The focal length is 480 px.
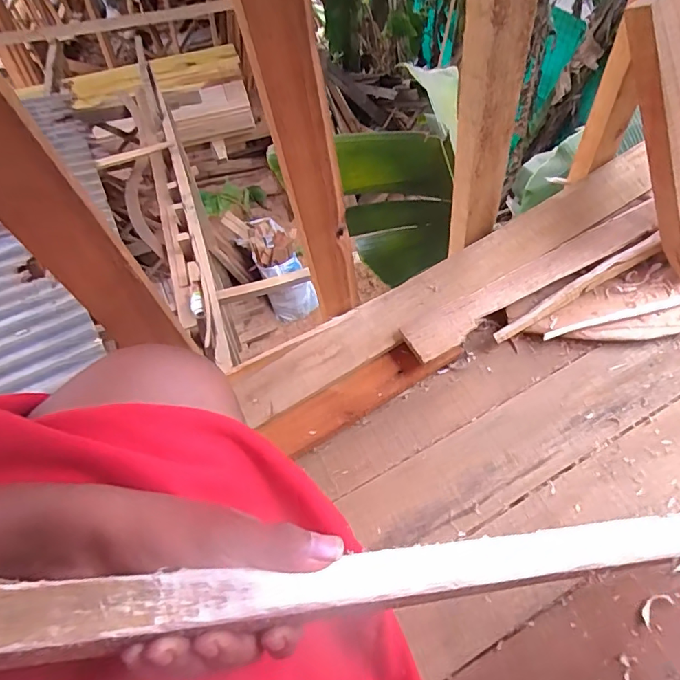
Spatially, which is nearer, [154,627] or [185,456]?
[154,627]

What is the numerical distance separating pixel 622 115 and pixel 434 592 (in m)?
0.574

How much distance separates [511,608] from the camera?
0.463 meters

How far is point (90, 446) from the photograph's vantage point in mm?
337

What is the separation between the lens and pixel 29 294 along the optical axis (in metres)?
1.627

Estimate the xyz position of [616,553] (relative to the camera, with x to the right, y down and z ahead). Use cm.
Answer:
(19.2, 14.6, 33.9)

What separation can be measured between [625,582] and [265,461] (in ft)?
1.156

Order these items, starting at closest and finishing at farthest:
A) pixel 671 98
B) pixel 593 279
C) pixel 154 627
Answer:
pixel 154 627 → pixel 671 98 → pixel 593 279

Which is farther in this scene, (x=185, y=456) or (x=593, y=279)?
(x=593, y=279)

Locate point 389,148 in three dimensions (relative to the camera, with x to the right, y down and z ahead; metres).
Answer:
(0.084, -0.320, 0.771)

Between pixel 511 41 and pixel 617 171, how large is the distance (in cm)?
30.1

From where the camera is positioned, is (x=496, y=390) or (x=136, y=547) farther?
(x=496, y=390)

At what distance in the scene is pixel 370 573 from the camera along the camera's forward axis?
288 mm

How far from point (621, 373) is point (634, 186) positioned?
25.3 cm

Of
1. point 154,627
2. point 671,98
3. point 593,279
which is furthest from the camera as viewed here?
point 593,279

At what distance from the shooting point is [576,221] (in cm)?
58.6

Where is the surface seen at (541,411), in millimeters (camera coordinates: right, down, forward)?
(229, 79, 544)

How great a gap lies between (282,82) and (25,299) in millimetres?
1593

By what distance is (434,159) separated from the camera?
2.563 feet

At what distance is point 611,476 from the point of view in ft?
1.645

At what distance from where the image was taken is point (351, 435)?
57.1 centimetres

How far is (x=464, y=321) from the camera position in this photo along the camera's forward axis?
54.1 centimetres

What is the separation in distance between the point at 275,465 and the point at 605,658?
33.5cm
